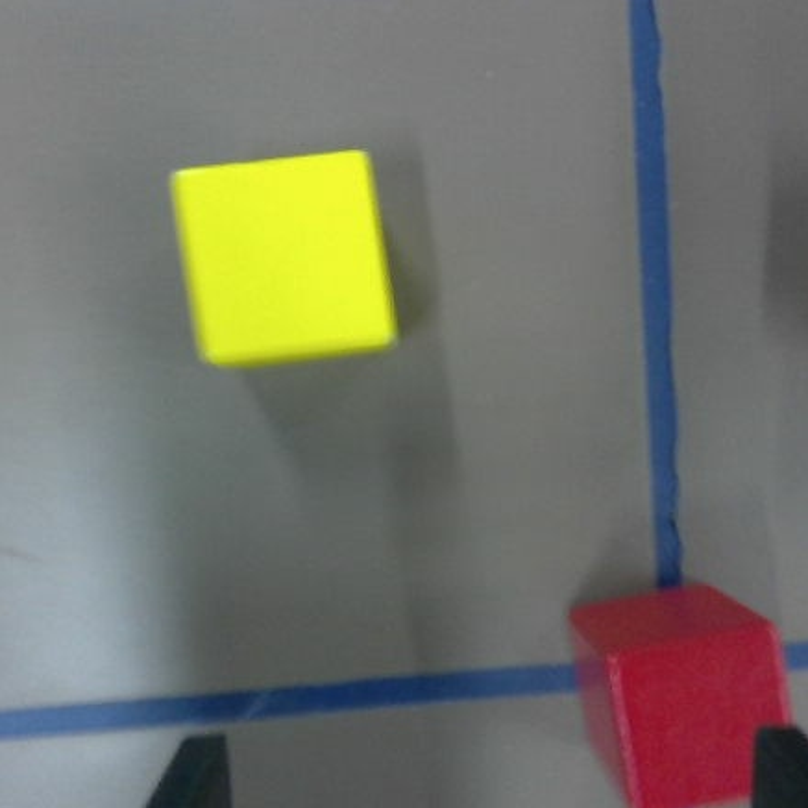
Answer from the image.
What's the approach distance from the fingertips to the red block near (681, 670)? Answer: Roughly 7.2 centimeters
In this picture, the red block near (681, 670) is left of the gripper or right? Answer: Right
